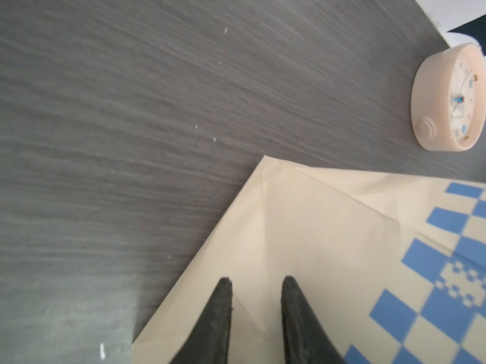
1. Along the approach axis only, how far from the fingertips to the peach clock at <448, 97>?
18.0 centimetres
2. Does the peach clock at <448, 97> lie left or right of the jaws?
right
